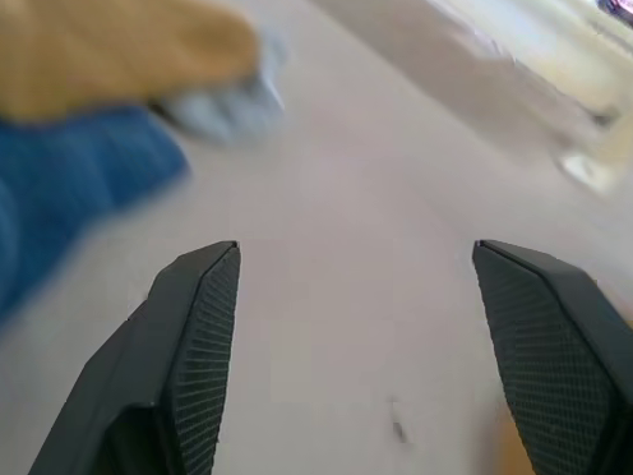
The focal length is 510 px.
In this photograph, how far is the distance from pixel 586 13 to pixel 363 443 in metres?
0.334

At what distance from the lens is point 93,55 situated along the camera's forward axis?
0.195 meters

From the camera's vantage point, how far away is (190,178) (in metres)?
0.209

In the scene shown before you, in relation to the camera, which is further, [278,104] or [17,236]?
[278,104]

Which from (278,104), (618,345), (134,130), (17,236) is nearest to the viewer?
(618,345)

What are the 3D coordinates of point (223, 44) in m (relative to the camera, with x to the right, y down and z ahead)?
(-0.046, -0.095, 0.244)

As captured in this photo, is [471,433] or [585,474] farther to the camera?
[471,433]

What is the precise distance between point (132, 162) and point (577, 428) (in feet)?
0.535

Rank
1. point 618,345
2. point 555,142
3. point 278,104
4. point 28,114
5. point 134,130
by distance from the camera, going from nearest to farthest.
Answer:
point 618,345 < point 28,114 < point 134,130 < point 278,104 < point 555,142

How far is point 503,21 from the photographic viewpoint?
0.377m

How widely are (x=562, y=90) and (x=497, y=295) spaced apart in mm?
347

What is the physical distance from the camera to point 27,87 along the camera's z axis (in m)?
0.160

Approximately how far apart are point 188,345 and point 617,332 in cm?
5.7

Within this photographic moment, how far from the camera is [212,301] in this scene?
81 millimetres

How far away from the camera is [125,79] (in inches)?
8.00

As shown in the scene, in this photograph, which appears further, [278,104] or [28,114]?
[278,104]

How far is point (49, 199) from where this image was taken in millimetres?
148

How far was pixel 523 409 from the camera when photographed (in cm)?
8.2

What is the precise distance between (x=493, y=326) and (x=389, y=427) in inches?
3.17

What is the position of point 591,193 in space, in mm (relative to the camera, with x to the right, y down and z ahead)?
(222, -36, 407)

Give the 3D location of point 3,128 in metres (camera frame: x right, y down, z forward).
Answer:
(-0.098, -0.034, 0.155)

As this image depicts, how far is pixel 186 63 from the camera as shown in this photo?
0.230m

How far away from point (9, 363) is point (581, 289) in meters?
0.131
